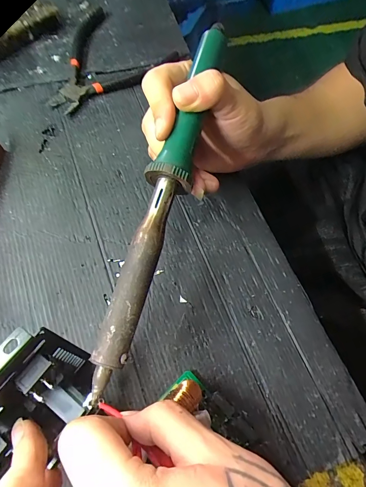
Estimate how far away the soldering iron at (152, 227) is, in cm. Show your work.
Opposite edges: (203, 33), (94, 408)
True size parallel to the image plane ≈ 25.9 cm
Size in pixels = √((203 − 94)² + (408 − 33)²) = 391 px
Focal length ≈ 310 px
Distance from the camera = focal length × true size / size in pixels = 310 × 25.9 / 391 = 20.5 cm
